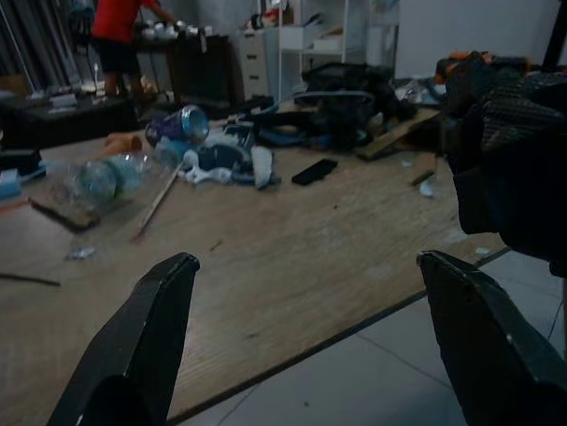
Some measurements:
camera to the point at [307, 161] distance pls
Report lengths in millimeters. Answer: 551
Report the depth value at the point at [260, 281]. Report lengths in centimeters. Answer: 32
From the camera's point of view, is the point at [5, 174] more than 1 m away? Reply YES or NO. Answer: NO
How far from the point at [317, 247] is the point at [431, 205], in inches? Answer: 6
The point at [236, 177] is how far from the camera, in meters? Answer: 0.50
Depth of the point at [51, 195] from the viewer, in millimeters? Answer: 493
